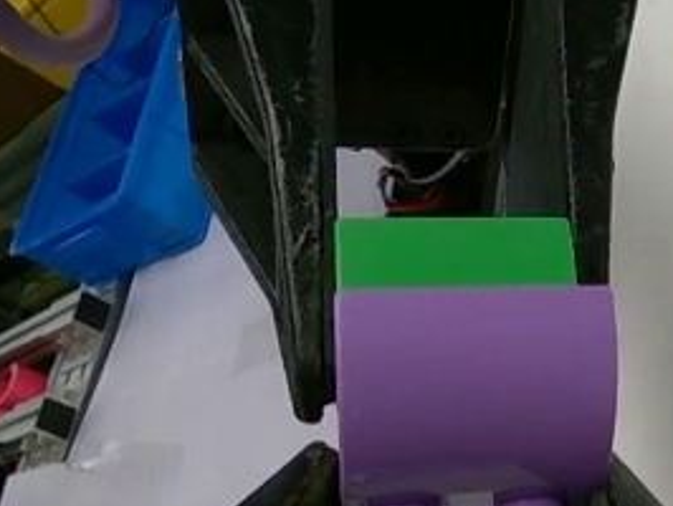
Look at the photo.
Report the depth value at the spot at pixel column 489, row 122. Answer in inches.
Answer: 8.0 inches
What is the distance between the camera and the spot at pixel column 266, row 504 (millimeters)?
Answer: 118 millimeters
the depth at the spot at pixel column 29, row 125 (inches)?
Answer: 175.2 inches
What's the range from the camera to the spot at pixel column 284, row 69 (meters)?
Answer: 0.146 meters
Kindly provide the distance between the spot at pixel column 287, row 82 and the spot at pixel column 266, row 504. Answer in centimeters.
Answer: 6.0 centimeters
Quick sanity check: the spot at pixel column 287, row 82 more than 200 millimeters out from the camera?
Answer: No
